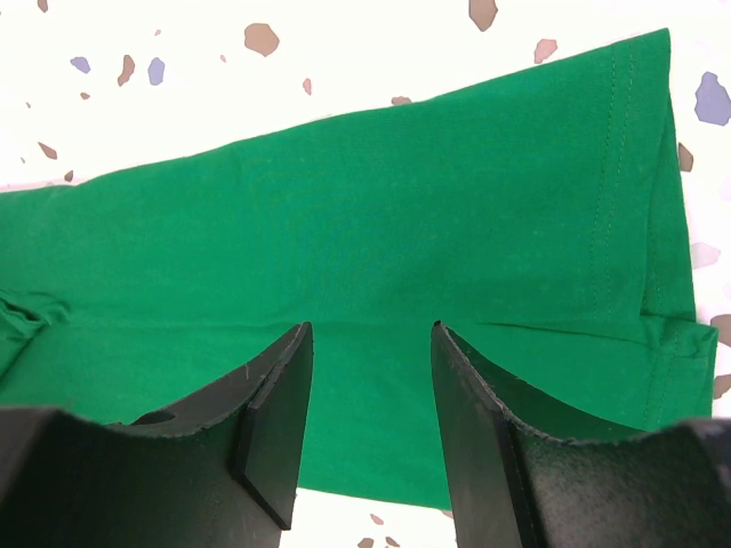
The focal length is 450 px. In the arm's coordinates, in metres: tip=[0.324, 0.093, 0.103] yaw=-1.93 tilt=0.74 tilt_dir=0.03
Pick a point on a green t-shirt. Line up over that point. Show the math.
Green t-shirt: pixel (506, 208)
Where the gripper would land: (427, 285)
Error right in the image ≈ 0.036 m
Error up in the image ≈ 0.039 m
Image right, in the arm's axes = (cos(yaw), sin(yaw)) = (cos(-1.93), sin(-1.93)) = (-0.352, -0.936)
Image up, in the arm's axes = (-sin(yaw), cos(yaw)) = (0.936, -0.352)
Move = error right · image right + error up · image up = 0.036 · (-0.352, -0.936) + 0.039 · (0.936, -0.352) = (0.024, -0.047) m
Goal = tip + move = (0.324, 0.093) + (0.024, -0.047) = (0.348, 0.046) m
Distance to move = √(0.024² + (-0.047)²) = 0.053 m
Lined up already (within 0.02 m)? 0.053 ≥ 0.02, so no
